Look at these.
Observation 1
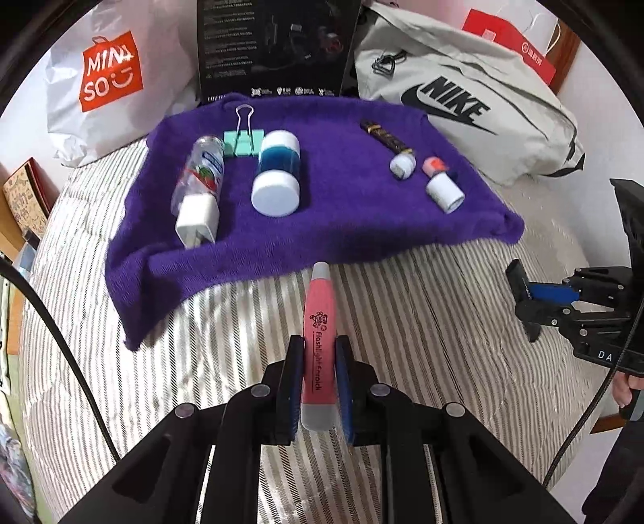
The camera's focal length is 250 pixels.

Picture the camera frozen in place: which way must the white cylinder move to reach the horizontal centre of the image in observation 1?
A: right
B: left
B: left
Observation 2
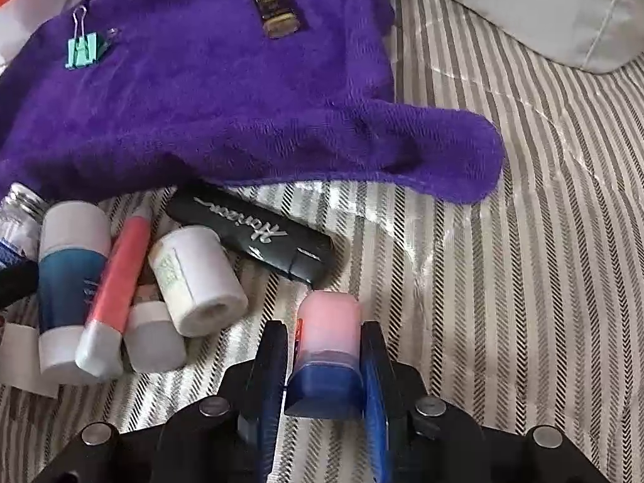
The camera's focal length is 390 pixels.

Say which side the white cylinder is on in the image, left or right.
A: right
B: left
B: left
